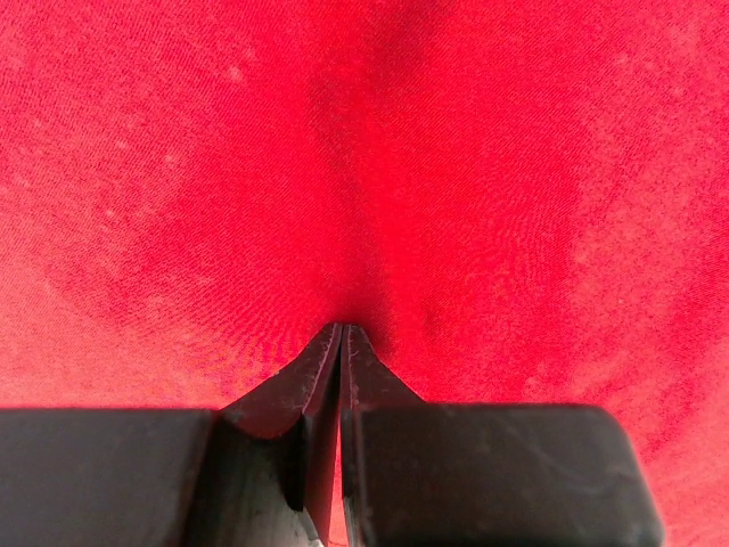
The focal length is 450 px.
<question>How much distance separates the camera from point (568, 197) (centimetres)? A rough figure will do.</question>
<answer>12 centimetres</answer>
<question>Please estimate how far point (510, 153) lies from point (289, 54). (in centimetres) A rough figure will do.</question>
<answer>6 centimetres</answer>
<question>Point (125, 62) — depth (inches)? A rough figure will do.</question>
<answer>4 inches</answer>
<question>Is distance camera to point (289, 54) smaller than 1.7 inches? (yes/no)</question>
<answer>no</answer>
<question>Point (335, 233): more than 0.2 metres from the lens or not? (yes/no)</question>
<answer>no</answer>
